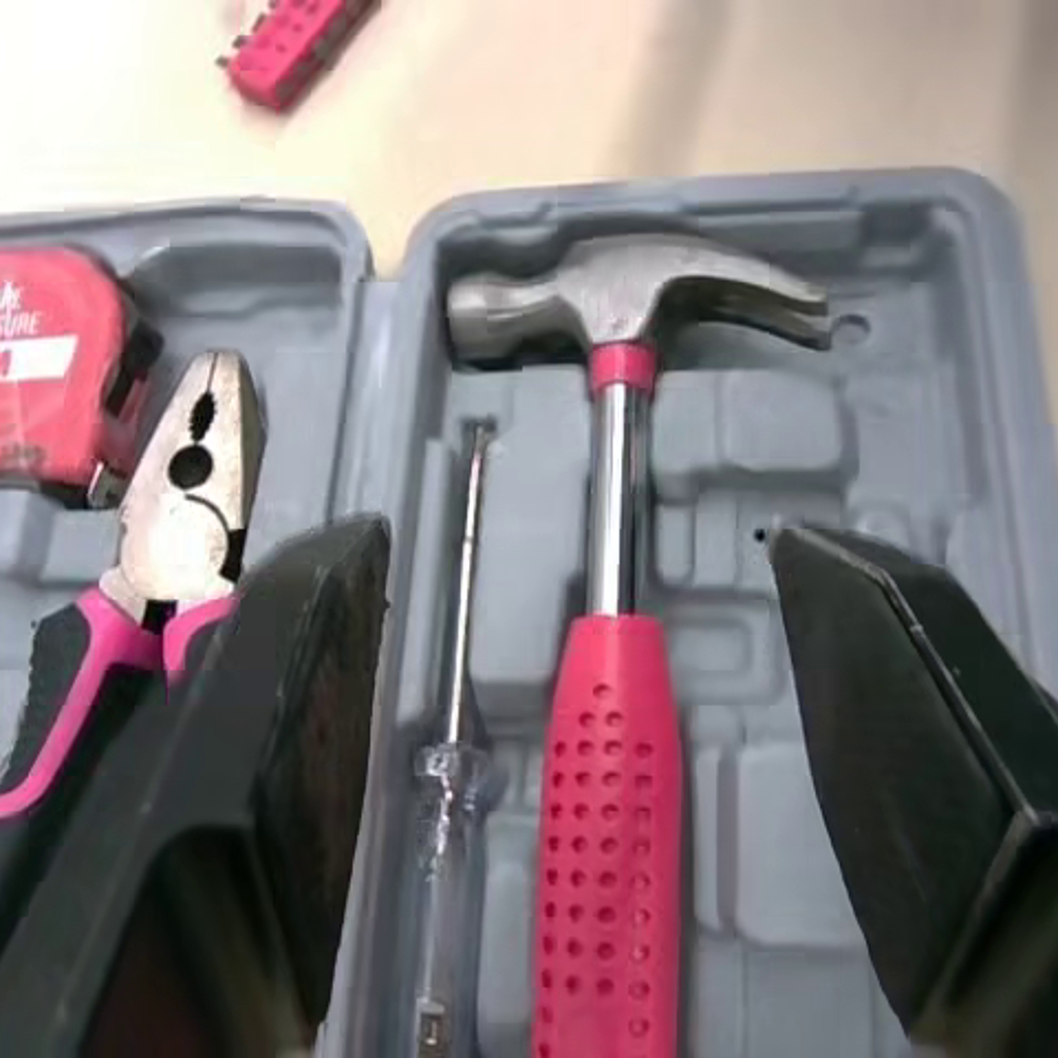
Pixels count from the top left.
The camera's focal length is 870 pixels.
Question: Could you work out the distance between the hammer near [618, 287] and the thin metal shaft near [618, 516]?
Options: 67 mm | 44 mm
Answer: 44 mm

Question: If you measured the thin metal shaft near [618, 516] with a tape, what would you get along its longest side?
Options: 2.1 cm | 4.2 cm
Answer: 4.2 cm

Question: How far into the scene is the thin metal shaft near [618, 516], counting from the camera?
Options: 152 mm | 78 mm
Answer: 152 mm

